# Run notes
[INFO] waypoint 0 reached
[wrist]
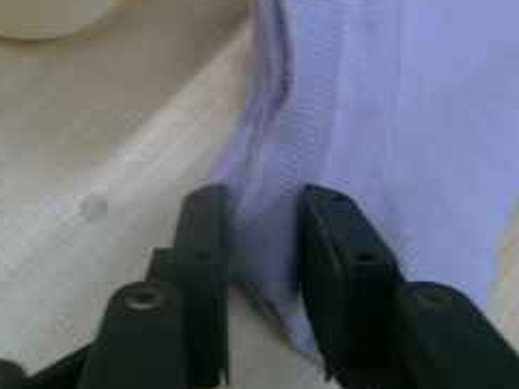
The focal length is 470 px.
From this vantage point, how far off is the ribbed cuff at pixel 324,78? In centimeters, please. Its depth is about 9.9 cm.
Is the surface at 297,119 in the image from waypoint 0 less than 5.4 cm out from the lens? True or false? False
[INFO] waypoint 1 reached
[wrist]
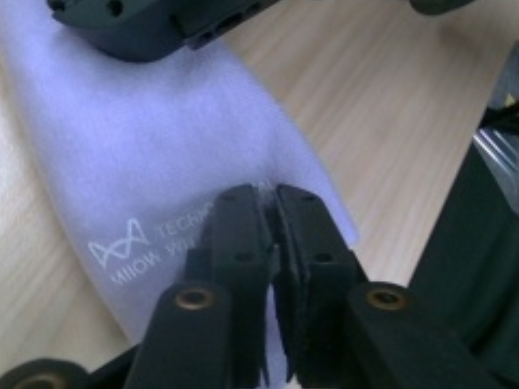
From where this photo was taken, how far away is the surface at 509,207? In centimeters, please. Depth: 28.9 cm.
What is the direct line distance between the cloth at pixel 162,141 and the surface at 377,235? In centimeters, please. Straight line: 9.0 cm.
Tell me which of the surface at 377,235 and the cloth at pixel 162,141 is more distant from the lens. That's the surface at 377,235.
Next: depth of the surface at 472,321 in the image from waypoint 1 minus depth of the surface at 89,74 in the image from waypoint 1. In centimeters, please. 17.0 cm farther.
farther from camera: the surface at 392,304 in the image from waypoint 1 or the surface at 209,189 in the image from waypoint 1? The surface at 209,189 in the image from waypoint 1 is the more distant one.
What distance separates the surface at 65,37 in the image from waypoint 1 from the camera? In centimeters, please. 7.9 cm or so.
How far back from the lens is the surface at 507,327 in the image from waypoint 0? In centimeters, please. Depth: 13.4 cm.
